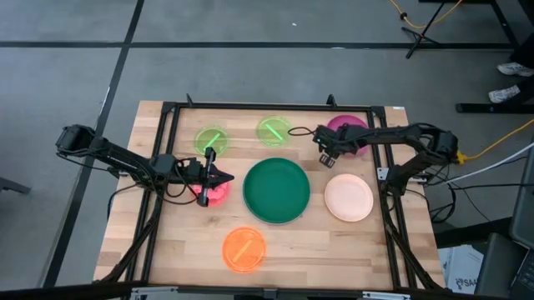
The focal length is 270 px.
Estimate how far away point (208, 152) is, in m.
0.83
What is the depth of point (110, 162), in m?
0.83
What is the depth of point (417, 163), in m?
0.79
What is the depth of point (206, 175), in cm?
81.9
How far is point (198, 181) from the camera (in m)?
0.79
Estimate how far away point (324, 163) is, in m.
1.01
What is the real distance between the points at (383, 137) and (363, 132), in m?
0.07
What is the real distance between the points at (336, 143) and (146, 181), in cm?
65.2
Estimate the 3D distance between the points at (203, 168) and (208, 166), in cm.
2.0
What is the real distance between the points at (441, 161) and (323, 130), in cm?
34.8
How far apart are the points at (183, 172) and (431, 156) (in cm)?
69.9
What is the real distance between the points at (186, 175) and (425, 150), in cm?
67.3
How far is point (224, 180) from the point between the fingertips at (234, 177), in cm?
3.2
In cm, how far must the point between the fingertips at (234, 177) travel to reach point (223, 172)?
3.6
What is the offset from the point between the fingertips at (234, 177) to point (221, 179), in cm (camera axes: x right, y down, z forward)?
-3.7, 0.7, -1.0
